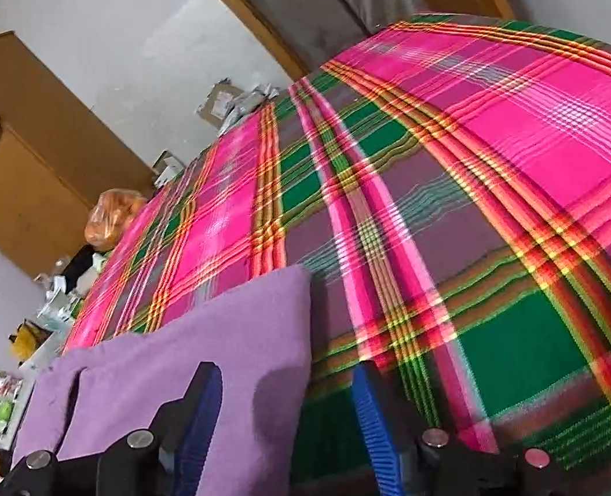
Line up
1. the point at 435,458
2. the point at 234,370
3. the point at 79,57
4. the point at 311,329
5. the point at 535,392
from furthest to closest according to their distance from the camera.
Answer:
the point at 79,57 → the point at 311,329 → the point at 234,370 → the point at 535,392 → the point at 435,458

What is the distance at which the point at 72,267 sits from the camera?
3.928ft

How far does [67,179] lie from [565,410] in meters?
1.751

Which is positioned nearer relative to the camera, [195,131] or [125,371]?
[125,371]

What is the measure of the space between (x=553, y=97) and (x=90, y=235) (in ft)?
4.885

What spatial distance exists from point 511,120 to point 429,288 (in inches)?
4.99

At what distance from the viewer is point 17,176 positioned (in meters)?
1.258

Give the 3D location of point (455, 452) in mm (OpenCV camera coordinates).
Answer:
(35, 46, 67)

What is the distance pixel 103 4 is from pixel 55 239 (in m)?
1.259

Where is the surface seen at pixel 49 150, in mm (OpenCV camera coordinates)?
(-1170, -481, 1291)

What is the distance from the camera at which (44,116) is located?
1.320 metres

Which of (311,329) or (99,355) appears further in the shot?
(99,355)

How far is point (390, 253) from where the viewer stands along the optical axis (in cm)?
17.1

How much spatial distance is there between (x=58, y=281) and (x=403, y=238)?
4.688 feet

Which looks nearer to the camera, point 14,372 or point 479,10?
point 479,10

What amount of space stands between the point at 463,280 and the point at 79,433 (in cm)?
27.0

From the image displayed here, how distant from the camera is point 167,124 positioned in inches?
69.12

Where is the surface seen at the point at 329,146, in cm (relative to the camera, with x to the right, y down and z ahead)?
(2.2, -9.1, 31.0)

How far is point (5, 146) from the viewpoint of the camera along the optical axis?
115.3cm

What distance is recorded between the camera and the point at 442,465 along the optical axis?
63mm

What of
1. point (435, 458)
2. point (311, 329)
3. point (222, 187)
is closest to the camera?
point (435, 458)

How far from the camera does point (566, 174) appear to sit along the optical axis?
131 millimetres

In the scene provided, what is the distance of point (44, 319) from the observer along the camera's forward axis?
1.144m
